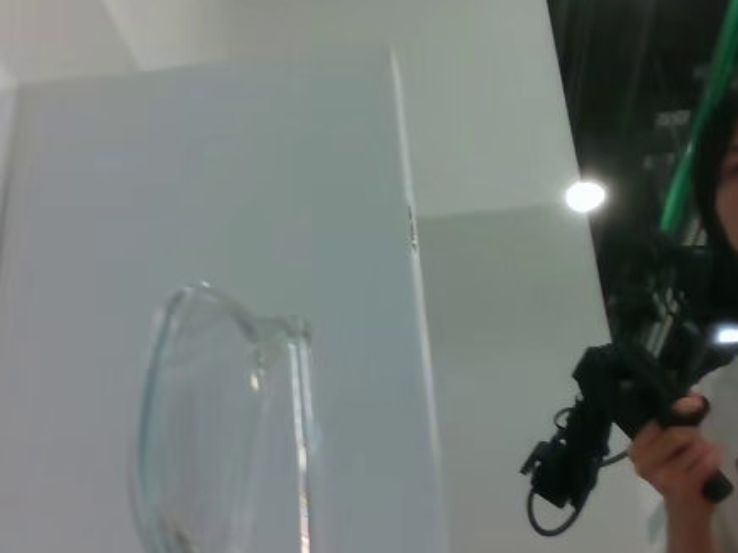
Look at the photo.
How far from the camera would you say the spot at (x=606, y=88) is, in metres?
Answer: 4.32 m.
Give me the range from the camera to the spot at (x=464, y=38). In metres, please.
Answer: 2.22 m.
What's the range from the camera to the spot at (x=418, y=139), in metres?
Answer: 2.11 m.
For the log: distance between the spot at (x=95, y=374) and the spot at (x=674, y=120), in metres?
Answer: 3.89 m.
